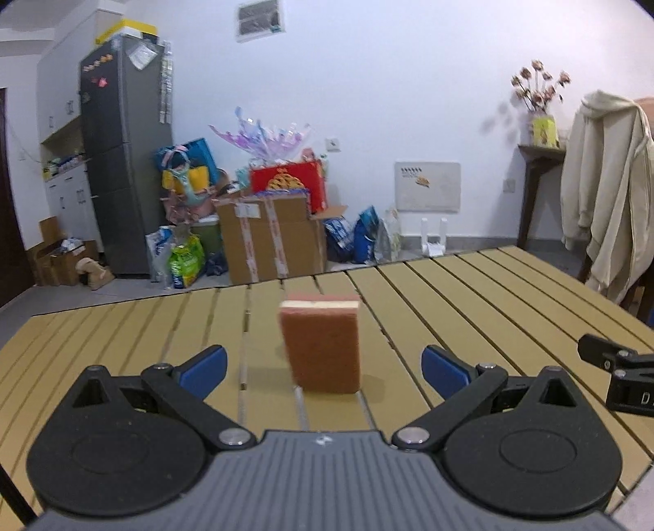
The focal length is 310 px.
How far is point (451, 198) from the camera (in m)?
1.863
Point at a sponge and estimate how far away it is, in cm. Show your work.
Location: (321, 344)
Endpoints: (285, 344), (359, 344)
Apparent size = 359 - 285 = 74 px
Actual size ≈ 6.8 cm
Distance from the camera = focal length * actual size / apparent size = 310 * 6.8 / 74 = 28.5 cm
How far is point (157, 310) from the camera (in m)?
0.480
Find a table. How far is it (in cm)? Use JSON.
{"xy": [469, 310], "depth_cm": 40.2}
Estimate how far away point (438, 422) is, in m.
0.064
